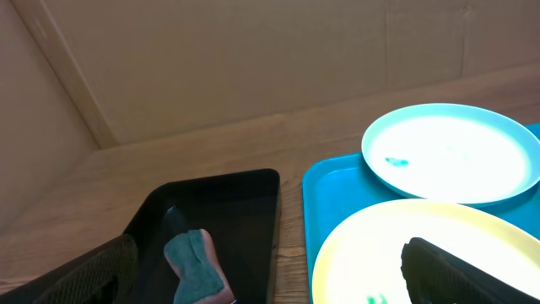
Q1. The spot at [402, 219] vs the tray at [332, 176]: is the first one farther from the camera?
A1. No.

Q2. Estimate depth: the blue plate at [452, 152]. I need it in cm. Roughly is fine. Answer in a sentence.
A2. In this image, the depth of the blue plate at [452, 152] is roughly 34 cm.

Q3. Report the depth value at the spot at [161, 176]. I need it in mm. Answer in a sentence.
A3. In this image, the depth of the spot at [161, 176] is roughly 503 mm.

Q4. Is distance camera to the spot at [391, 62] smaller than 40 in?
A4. Yes.

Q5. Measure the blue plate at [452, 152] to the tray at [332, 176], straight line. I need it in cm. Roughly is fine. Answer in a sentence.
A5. The actual distance between the blue plate at [452, 152] and the tray at [332, 176] is close to 15 cm.

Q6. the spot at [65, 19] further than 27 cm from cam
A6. Yes.

